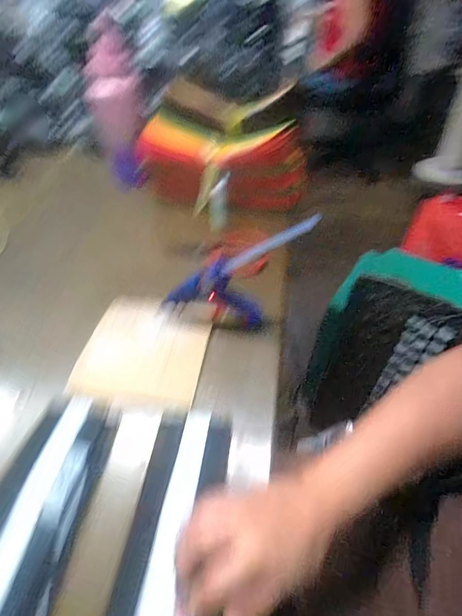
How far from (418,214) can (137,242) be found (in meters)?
1.31

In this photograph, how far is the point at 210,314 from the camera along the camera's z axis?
493 millimetres

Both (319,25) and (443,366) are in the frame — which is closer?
(443,366)

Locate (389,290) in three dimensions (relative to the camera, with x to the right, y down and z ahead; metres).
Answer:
(0.332, -0.037, 0.745)

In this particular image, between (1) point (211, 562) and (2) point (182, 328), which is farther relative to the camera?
(2) point (182, 328)

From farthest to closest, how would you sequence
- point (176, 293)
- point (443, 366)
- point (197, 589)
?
point (176, 293) → point (443, 366) → point (197, 589)

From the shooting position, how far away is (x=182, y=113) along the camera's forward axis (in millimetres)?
702

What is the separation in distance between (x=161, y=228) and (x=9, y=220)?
31.6cm

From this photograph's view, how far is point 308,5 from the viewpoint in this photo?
152.6 centimetres

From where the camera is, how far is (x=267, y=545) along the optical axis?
0.29 metres

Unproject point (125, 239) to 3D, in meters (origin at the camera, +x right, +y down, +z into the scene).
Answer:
(-0.236, -0.153, 0.795)

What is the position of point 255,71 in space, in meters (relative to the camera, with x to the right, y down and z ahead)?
(0.049, -0.463, 0.694)

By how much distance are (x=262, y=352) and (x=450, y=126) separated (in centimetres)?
149.2

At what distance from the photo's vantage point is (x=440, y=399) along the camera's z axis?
1.138 ft

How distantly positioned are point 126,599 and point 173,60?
0.87 m

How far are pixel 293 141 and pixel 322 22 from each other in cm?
184.2

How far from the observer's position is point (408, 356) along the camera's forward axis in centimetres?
78.9

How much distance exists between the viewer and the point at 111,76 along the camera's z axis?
69.0 centimetres

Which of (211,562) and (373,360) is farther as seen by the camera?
(373,360)

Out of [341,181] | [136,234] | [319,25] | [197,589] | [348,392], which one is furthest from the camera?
[319,25]

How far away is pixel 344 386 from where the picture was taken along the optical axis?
0.91 meters

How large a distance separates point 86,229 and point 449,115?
1.34 metres

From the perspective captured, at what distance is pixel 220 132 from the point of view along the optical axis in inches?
27.69
